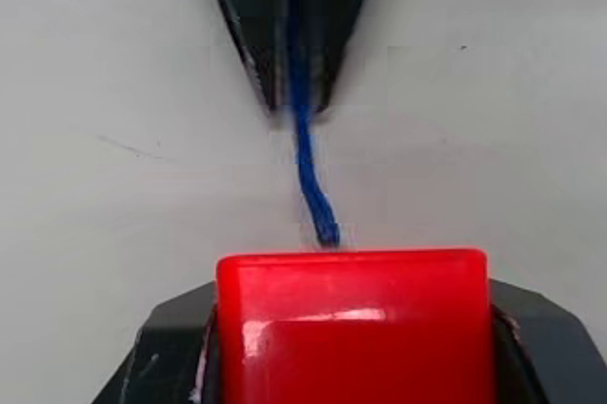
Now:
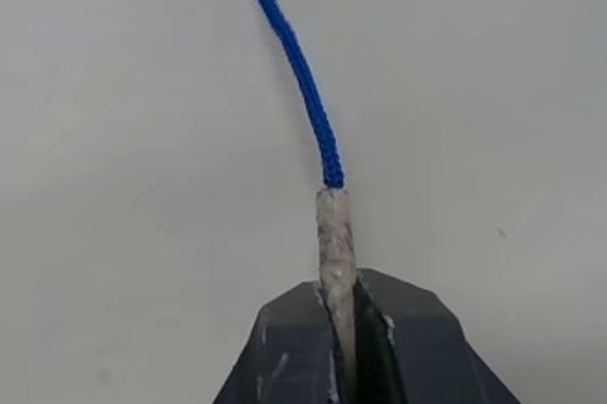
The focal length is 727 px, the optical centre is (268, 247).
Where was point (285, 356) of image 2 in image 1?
on the gripper
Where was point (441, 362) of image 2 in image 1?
on the gripper
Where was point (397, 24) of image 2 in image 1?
out of view
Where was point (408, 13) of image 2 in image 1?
out of view
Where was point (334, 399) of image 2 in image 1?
on the gripper
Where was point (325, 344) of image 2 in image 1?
on the gripper
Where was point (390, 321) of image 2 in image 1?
on the gripper
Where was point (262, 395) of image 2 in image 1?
on the gripper
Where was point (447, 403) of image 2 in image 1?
on the gripper
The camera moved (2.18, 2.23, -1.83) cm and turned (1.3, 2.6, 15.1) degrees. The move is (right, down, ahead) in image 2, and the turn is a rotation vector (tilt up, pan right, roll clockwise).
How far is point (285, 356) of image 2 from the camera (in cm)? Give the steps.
Same point in image 1: it moves with the camera, so can't triangulate
Depth by eye ≈ 7.2 cm
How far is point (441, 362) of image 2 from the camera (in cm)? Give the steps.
Same point in image 1: it moves with the camera, so can't triangulate
Depth by eye ≈ 7.2 cm
